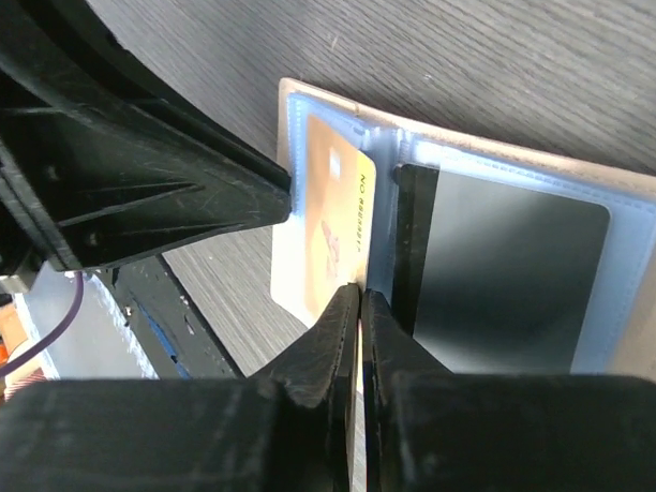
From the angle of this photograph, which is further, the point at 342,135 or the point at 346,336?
the point at 342,135

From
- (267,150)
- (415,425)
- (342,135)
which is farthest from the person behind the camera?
(267,150)

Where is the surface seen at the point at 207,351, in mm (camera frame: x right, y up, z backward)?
(-79, -69, -313)

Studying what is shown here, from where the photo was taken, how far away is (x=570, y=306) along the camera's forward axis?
0.115m

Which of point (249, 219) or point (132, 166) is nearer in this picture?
point (132, 166)

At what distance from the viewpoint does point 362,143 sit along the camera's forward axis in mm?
149

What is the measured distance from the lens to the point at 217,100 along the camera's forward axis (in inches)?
9.19

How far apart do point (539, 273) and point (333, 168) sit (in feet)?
0.260

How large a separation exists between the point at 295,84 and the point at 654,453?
0.577ft

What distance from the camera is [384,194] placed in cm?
14.6

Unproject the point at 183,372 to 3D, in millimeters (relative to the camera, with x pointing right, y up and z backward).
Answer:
(-103, -91, -344)

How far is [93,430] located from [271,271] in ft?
0.654

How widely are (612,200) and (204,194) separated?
13.4 centimetres

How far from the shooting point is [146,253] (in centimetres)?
18.3

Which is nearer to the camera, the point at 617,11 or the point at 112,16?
the point at 617,11

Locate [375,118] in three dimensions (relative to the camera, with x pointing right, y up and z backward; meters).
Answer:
(0.016, 0.042, -0.153)

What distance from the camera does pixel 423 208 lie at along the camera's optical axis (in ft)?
0.454

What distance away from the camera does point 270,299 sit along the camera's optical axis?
23.9 cm

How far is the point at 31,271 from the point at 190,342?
0.174m

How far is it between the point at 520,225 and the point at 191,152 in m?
0.110

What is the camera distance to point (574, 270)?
4.41 inches

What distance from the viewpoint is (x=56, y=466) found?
0.032 metres

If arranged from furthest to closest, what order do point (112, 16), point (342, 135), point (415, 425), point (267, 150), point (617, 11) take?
point (112, 16)
point (267, 150)
point (342, 135)
point (617, 11)
point (415, 425)
